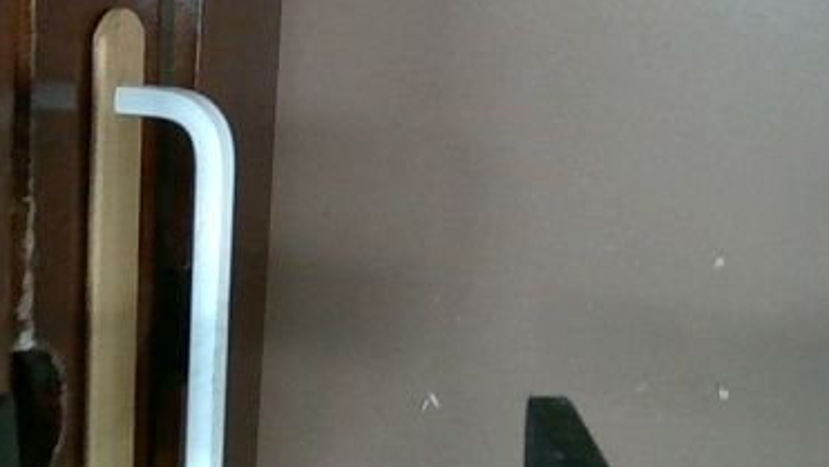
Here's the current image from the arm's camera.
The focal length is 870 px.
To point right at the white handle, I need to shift 1.0 inches to the left and 2.3 inches up.
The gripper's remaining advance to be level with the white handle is 2.6 inches.
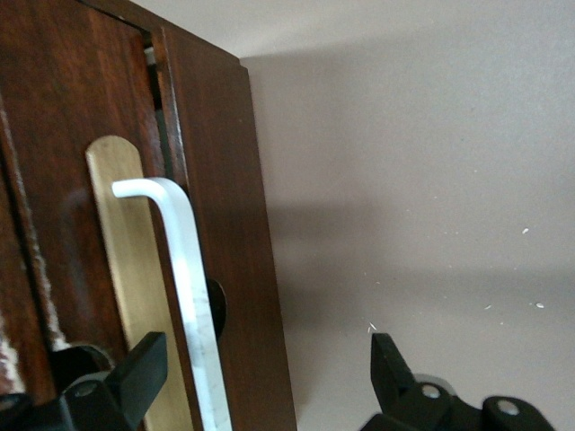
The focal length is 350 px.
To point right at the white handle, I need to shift 1.6 inches to the left and 2.8 inches up.
